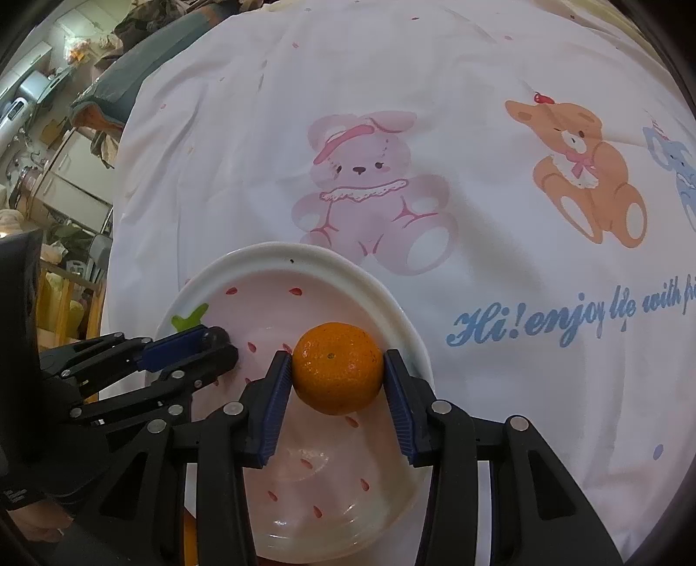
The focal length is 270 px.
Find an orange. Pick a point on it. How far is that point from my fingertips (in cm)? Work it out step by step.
Where the fingertips would meet: pixel (340, 363), depth ≈ 12.9 cm
Orange: pixel (336, 367), depth ≈ 10.3 cm
Forward = object depth - fingertip depth = 10.3 - 12.9 = -2.6 cm
Right of the fingertips ≈ -0.2 cm
Down from the fingertips ≈ -0.6 cm
Straight-line distance = √(forward² + right² + down²) = √((-2.6)² + (-0.2)² + (-0.6)²) = 2.7 cm
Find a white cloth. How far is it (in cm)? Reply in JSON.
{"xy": [269, 143], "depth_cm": 20.4}
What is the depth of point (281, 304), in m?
0.167
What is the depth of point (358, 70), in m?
0.209
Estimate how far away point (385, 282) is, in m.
0.146
